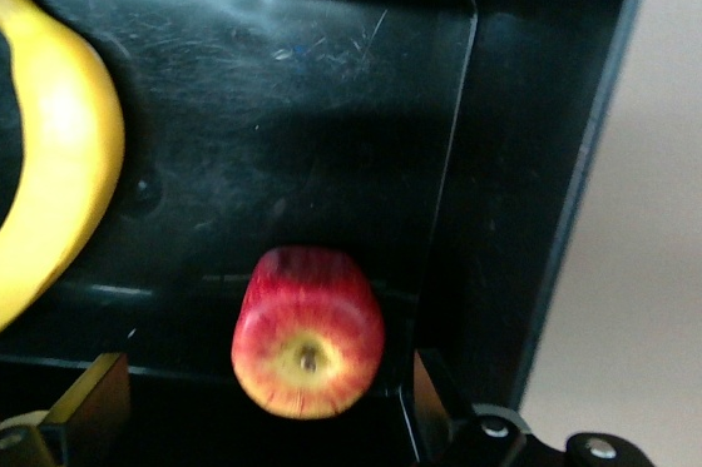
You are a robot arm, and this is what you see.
compared to the banana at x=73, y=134, the apple is more to the right in this shot.
the on-screen vertical direction for getting the apple to the banana is up
